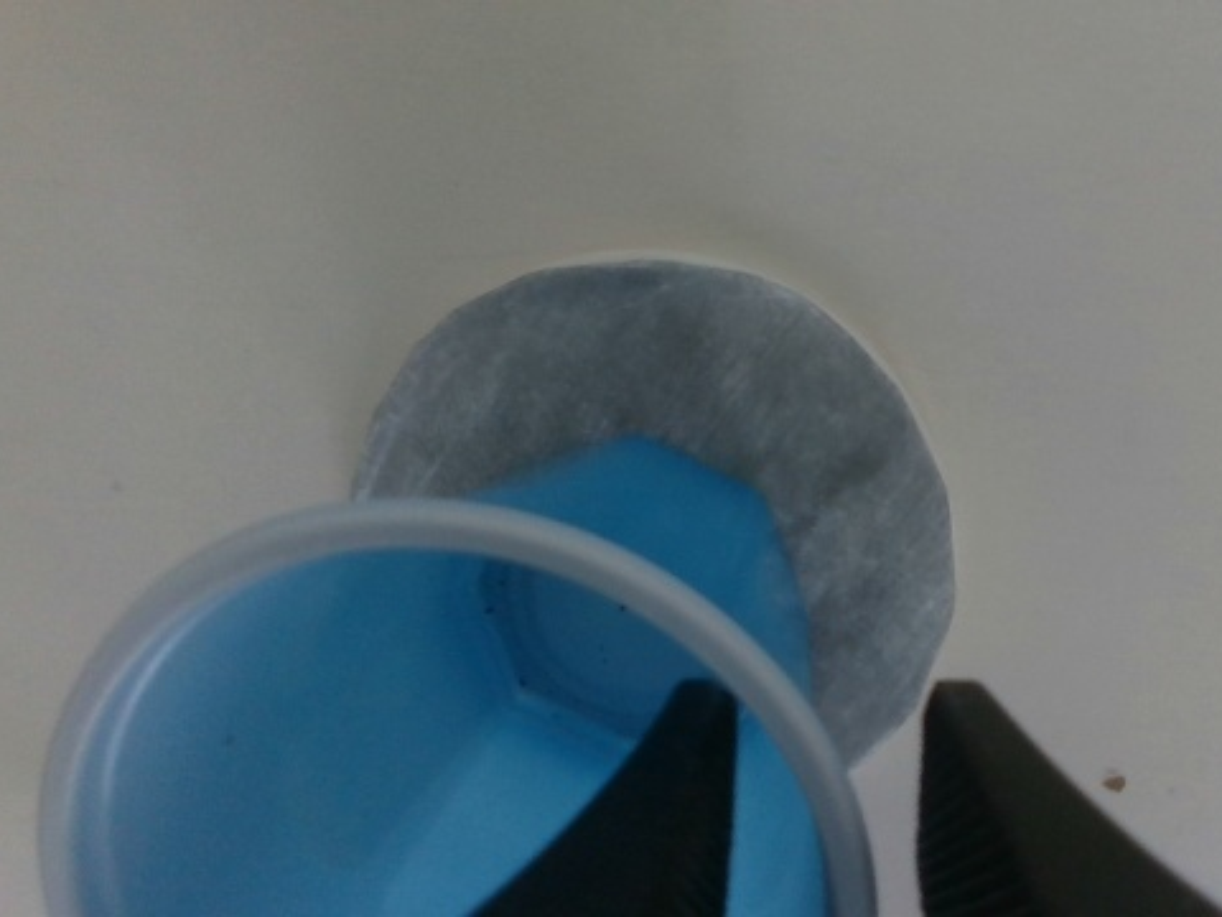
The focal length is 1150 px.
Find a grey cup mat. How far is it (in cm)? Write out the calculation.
Location: (714, 383)
Endpoints: (443, 321), (955, 599)
Apparent size = sqrt((955 - 443)^2 + (599 - 321)^2) = 583 px
Physical size ≈ 8.8 cm
Depth = focal length * physical size / apparent size = 1150 * 8.8 / 583 = 17.4 cm
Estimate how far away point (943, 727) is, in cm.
10.5
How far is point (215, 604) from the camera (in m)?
0.178
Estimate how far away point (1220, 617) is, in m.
0.175
